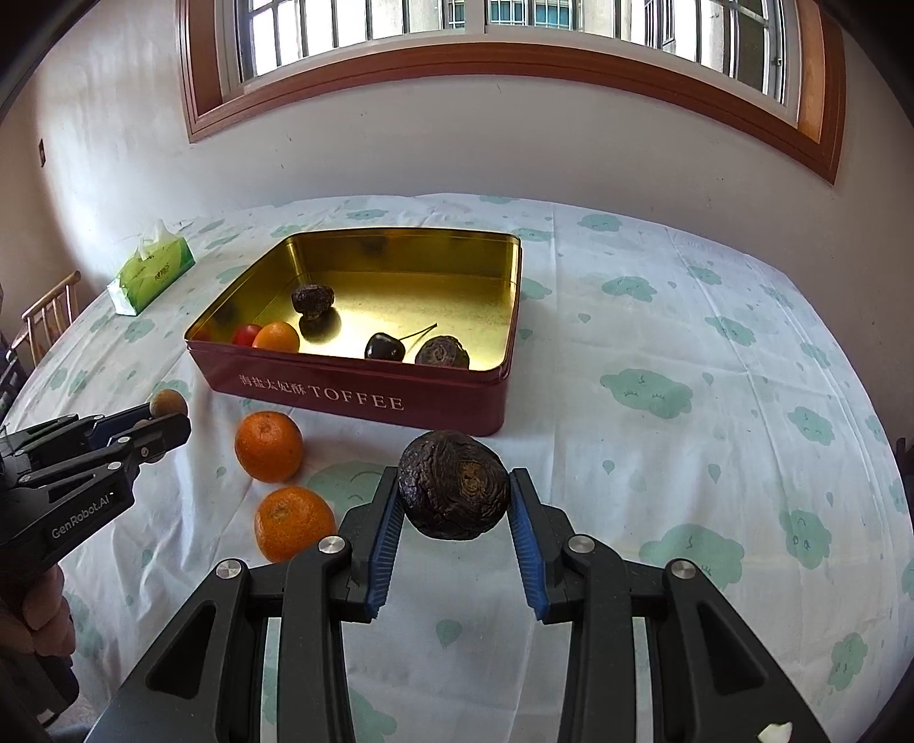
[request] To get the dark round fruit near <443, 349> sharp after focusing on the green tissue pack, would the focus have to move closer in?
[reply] yes
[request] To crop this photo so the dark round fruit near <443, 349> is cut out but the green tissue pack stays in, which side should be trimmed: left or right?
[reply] right
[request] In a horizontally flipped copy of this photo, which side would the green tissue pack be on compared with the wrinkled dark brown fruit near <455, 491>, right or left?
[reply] right
